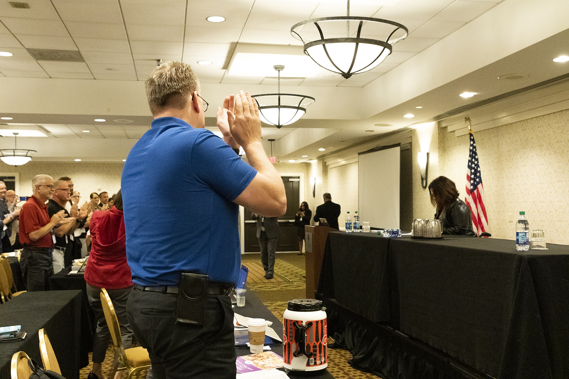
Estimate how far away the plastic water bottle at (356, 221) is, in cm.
584.8
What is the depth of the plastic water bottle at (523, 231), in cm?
250.0
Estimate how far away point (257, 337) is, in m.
1.920
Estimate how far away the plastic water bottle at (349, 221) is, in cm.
548.4
